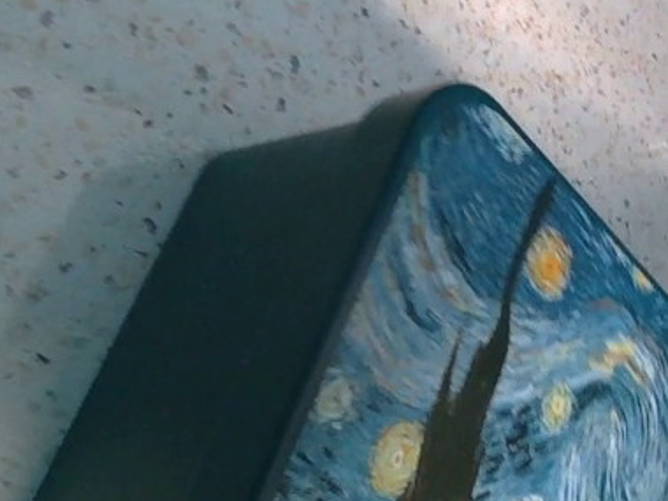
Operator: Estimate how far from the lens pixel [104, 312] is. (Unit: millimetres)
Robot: 151
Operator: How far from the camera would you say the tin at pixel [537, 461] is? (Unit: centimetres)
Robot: 12.0
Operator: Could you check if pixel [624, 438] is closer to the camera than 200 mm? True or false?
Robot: True.
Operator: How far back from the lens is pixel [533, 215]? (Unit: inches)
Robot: 4.7
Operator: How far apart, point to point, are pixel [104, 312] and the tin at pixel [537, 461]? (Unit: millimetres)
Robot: 95
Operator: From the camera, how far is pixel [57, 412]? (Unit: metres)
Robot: 0.145
